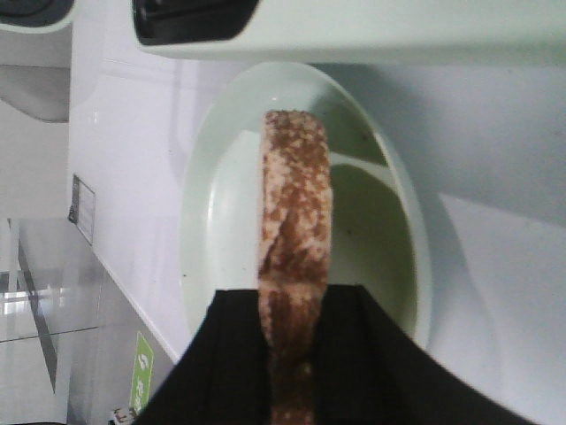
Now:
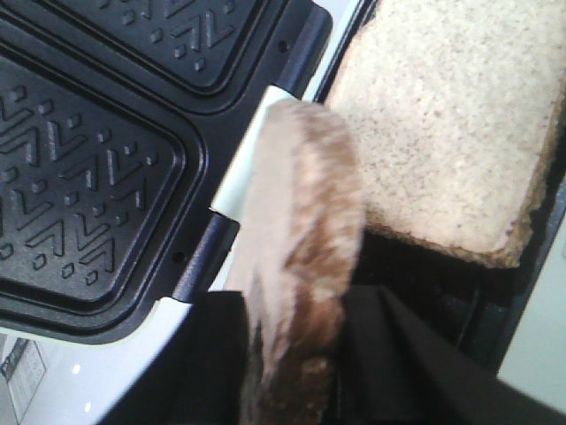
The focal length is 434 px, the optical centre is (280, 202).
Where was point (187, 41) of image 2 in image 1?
out of view
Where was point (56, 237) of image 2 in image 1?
out of view
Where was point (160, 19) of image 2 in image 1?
out of view
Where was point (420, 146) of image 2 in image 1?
out of view
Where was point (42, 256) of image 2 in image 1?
out of view
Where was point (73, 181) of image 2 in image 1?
out of view
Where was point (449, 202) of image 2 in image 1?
out of view
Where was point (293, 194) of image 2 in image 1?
moved
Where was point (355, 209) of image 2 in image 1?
moved
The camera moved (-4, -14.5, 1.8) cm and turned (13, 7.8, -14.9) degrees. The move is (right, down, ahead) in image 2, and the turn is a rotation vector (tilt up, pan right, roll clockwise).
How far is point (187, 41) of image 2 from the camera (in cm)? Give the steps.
Match in image 1: out of view, so can't triangulate
Estimated depth ≈ 22.5 cm
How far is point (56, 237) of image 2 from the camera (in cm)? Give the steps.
Match in image 1: out of view, so can't triangulate
Estimated depth ≈ 21.1 cm
